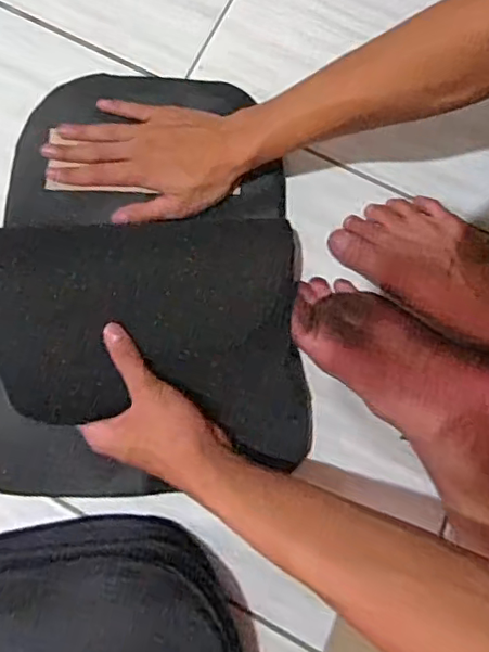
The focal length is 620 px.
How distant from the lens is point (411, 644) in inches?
15.61

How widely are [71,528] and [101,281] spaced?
20.1 centimetres

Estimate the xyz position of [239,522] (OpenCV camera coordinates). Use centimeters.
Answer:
(-0.6, 12.2, 45.2)

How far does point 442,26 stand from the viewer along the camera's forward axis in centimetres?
41.5

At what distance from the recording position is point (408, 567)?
1.354ft

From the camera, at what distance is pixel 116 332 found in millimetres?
504

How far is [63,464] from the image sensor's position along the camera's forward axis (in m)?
0.518

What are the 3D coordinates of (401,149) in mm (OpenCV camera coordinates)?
(158, -184, 613)

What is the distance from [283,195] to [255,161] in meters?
0.073

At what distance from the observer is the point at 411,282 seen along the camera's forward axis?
571 millimetres

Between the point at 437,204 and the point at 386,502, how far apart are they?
0.273 metres

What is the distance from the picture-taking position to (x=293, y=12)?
0.617 meters

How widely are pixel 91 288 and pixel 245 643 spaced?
31.0 cm

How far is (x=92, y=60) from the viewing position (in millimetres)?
596

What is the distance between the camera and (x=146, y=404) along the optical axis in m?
0.482

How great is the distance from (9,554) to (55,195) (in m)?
0.297

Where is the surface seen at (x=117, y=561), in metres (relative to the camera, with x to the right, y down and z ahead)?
(-0.104, 0.176, 0.539)
